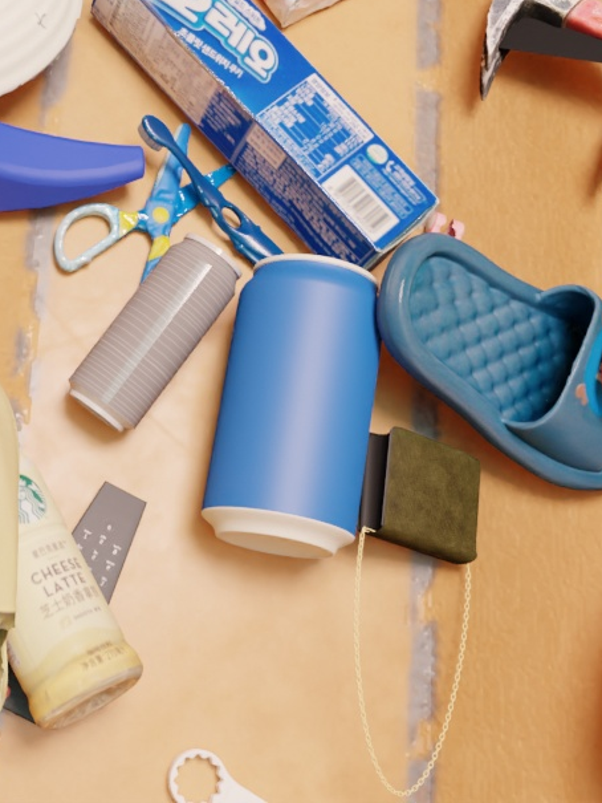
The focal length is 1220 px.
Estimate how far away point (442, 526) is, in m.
0.614
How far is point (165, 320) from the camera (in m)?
0.625
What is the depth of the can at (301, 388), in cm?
63.7
